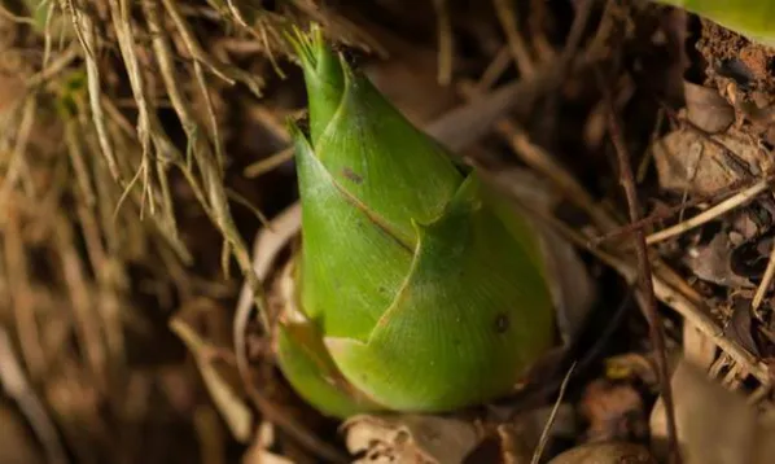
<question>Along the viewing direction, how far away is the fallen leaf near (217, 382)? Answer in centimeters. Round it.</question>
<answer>About 44cm</answer>
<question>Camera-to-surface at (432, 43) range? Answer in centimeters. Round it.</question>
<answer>About 47cm</answer>
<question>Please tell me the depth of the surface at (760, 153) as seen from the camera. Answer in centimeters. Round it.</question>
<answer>About 36cm</answer>
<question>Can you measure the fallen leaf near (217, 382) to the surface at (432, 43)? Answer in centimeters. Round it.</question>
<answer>About 12cm</answer>
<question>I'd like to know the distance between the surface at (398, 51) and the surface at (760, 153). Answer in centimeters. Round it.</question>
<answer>About 14cm</answer>
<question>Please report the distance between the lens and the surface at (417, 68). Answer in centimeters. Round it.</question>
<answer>About 46cm</answer>
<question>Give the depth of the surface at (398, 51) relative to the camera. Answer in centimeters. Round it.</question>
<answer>About 46cm</answer>
